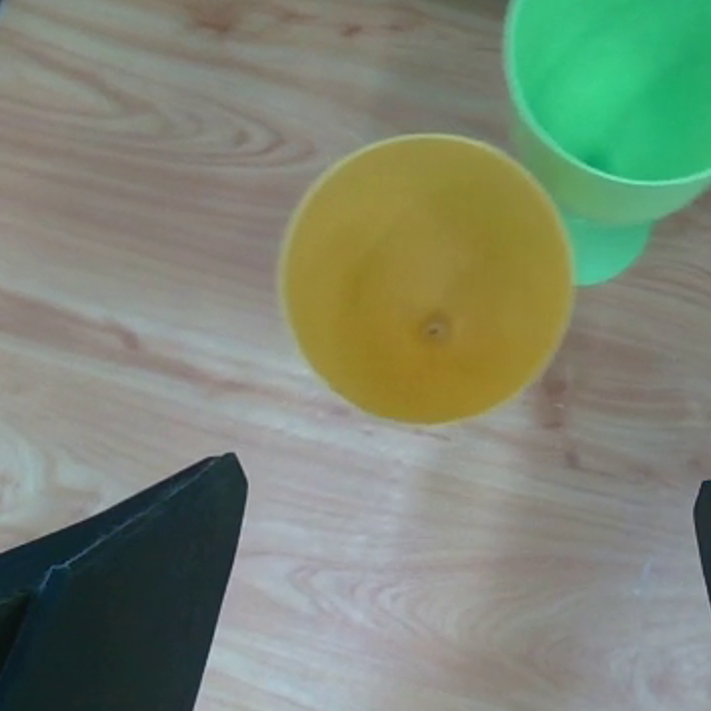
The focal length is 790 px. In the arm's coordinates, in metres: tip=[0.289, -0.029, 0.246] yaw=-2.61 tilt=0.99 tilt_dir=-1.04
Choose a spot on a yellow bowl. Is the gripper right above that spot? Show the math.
Yellow bowl: pixel (425, 255)
Where the gripper would land: (468, 486)
Gap right in the picture ≈ -0.018 m
Gap up in the picture ≈ 0.087 m
Picture right, in the arm's axes = (cos(yaw), sin(yaw)) = (cos(-2.61), sin(-2.61)) = (-0.862, -0.507)
Picture up, in the arm's axes = (-sin(yaw), cos(yaw)) = (0.507, -0.862)
Move = gap right × picture right + gap up × picture up = -0.018 × (-0.862, -0.507) + 0.087 × (0.507, -0.862) = (0.060, -0.066) m
Target = tip + move = (0.289, -0.029) + (0.060, -0.066) = (0.349, -0.095) m
Distance to move = √(0.060² + (-0.066)²) = 0.089 m
Lined up (within 0.02 m)? 0.089 ≥ 0.02, so no
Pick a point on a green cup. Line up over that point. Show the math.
Green cup: pixel (651, 35)
Where the gripper would land: (468, 486)
Gap right in the picture ≈ 0.061 m
Gap up in the picture ≈ 0.163 m
Picture right, in the arm's axes = (cos(yaw), sin(yaw)) = (cos(-2.61), sin(-2.61)) = (-0.862, -0.507)
Picture up, in the arm's axes = (-sin(yaw), cos(yaw)) = (0.507, -0.862)
Move = gap right × picture right + gap up × picture up = 0.061 × (-0.862, -0.507) + 0.163 × (0.507, -0.862) = (0.030, -0.171) m
Target = tip + move = (0.289, -0.029) + (0.030, -0.171) = (0.319, -0.200) m
Distance to move = √(0.030² + (-0.171)²) = 0.174 m
Lined up already (within 0.02 m)? 0.174 ≥ 0.02, so no
